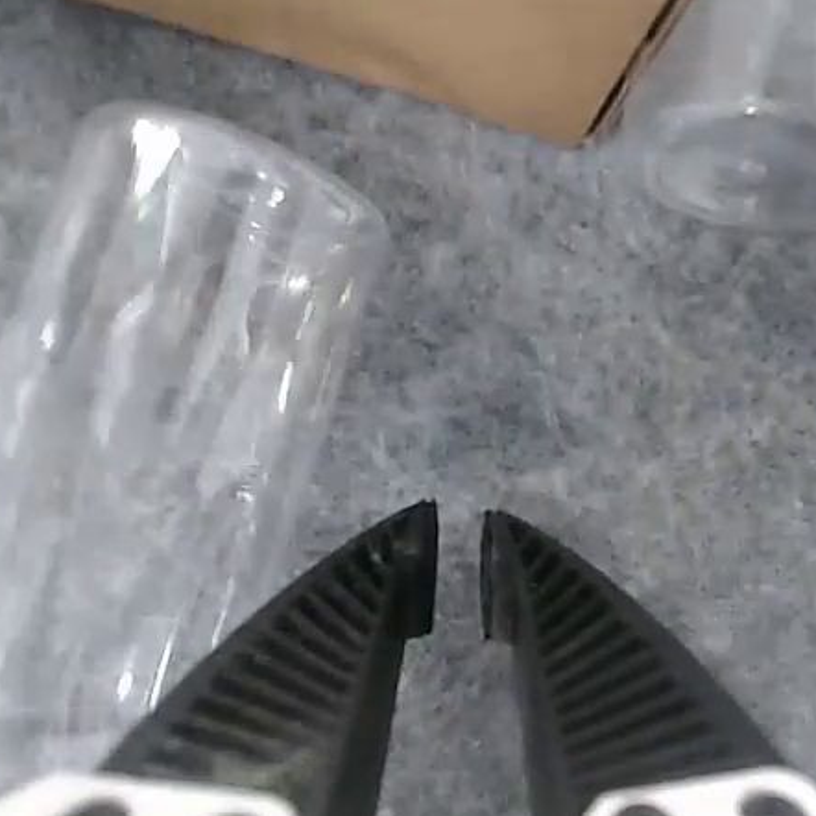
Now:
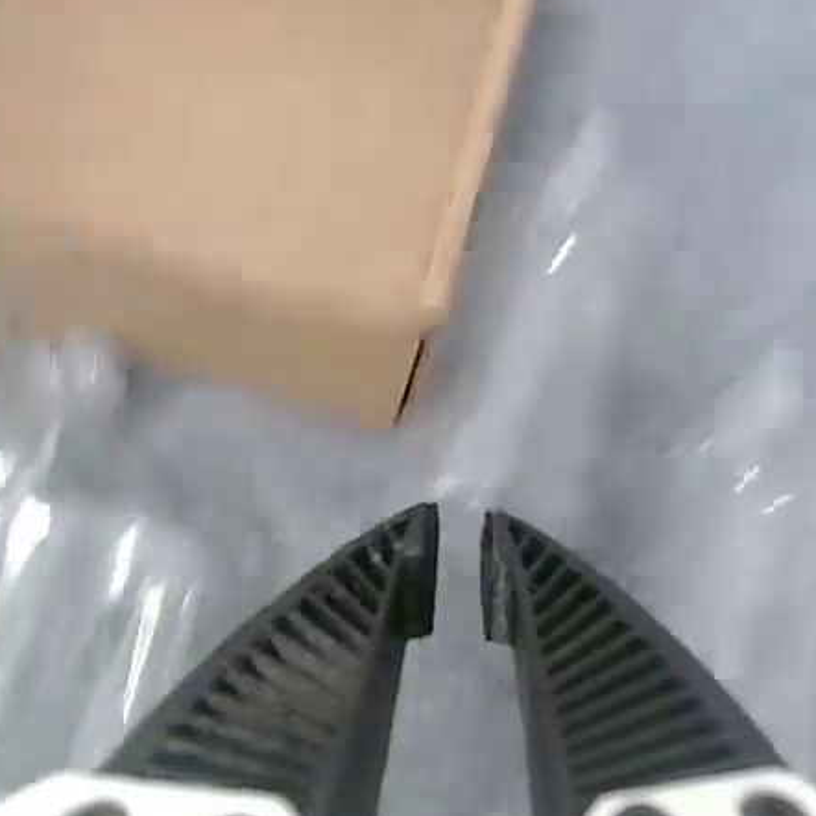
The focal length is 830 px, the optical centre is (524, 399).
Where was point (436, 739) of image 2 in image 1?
[622, 515]
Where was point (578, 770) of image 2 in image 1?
on the gripper
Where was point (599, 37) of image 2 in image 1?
out of view
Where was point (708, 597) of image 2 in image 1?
out of view
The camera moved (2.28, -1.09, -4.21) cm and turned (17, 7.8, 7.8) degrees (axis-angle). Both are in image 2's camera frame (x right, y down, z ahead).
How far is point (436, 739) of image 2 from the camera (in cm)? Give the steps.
Match in image 1: (622, 515)
Lens distortion: small
Without the rotation = (622, 515) rotated by (-17, -7.8, -7.8) degrees = (546, 774)
Parallax in x = 546 − 436 = 110 px
Pixels from centre = 546 − 524 = 22 px
Depth = (focal length × move right − pixels from centre × move ahead) ÷ parallax = (830 × 2.28 − 22 × (-4.21)) ÷ 110 = (1892.4 − (-92.62)) ÷ 110 = 1985.02 ÷ 110 = 18.0 cm
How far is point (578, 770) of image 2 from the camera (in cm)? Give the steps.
Match in image 1: it moves with the camera, so can't triangulate
Depth ≈ 8.2 cm
